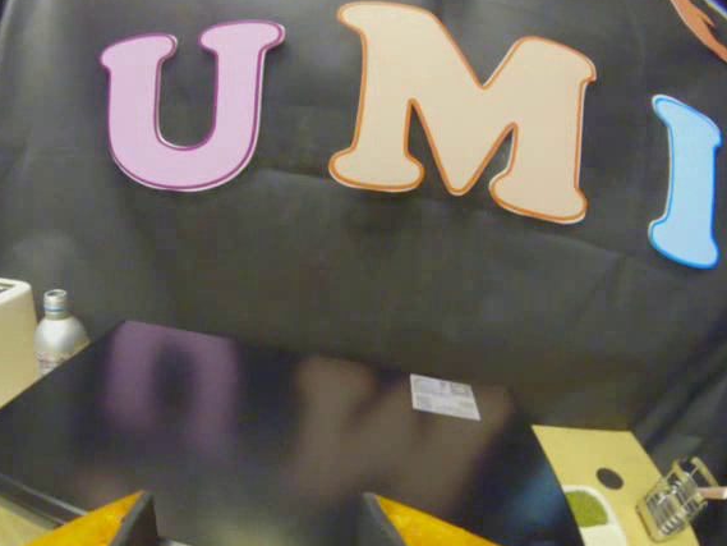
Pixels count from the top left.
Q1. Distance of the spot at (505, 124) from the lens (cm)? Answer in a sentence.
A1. The spot at (505, 124) appears at a camera distance of 48.5 cm.

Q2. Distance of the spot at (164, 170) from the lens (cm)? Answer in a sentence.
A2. The spot at (164, 170) appears at a camera distance of 54.1 cm.

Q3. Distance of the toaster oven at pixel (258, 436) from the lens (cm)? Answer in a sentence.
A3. The toaster oven at pixel (258, 436) appears at a camera distance of 18.5 cm.

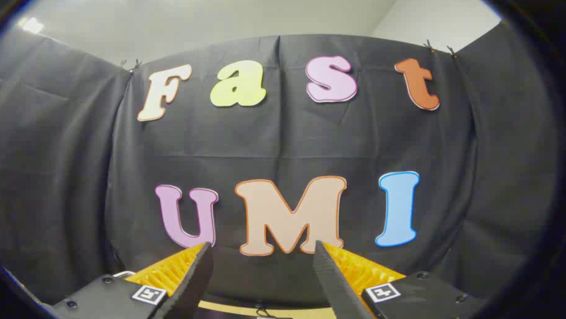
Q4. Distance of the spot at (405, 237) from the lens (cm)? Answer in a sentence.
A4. The spot at (405, 237) appears at a camera distance of 56.8 cm.

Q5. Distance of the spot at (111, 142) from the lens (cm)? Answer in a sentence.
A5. The spot at (111, 142) appears at a camera distance of 76.1 cm.

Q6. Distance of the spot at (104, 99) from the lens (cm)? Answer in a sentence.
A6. The spot at (104, 99) appears at a camera distance of 71.7 cm.

